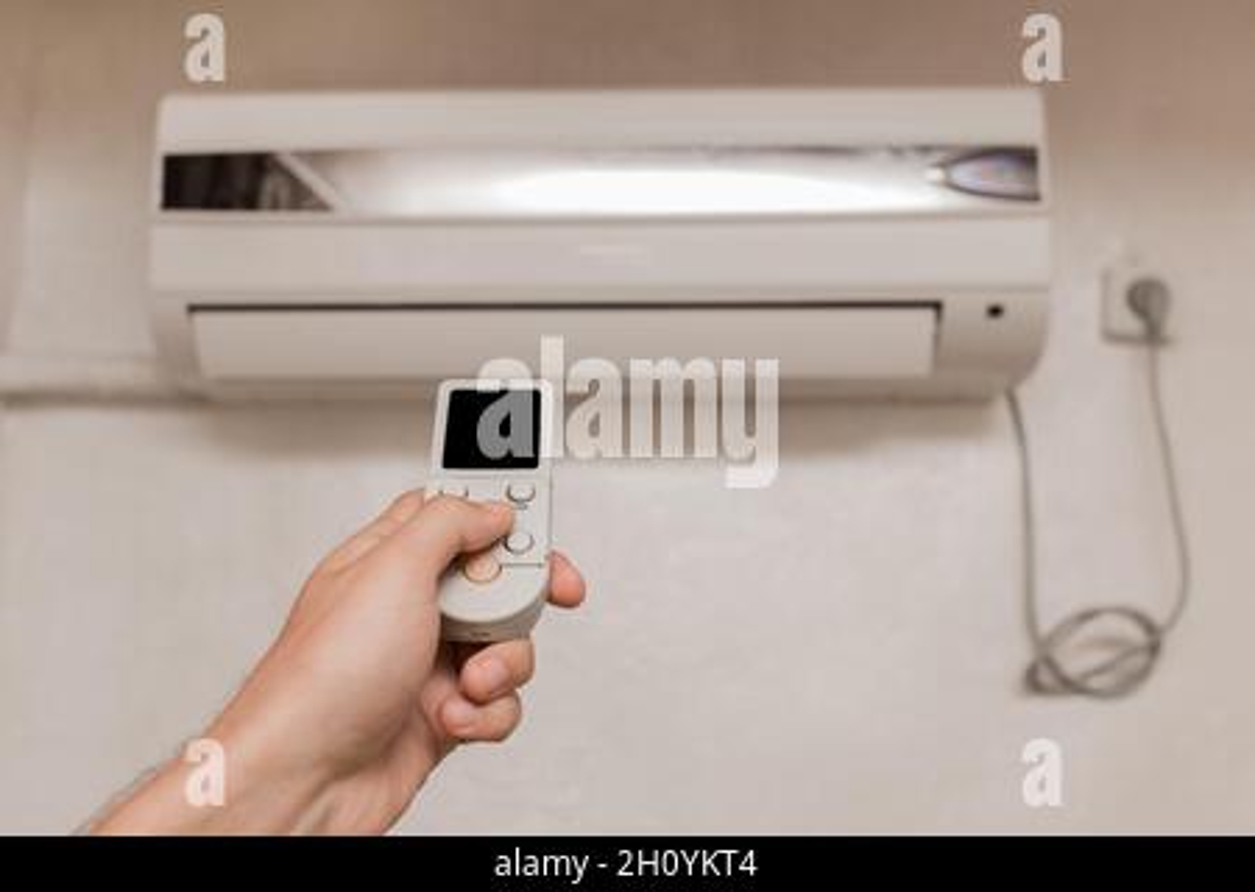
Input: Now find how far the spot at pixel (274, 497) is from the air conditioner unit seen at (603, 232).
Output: 1.4 feet
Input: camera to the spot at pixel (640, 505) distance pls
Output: 5.9 feet
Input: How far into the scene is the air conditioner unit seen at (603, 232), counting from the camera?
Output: 5.4 feet
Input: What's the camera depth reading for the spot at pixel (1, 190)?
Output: 6.0 feet
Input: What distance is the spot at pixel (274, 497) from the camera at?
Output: 6.0 feet
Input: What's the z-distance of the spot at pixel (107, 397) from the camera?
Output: 6.0 feet
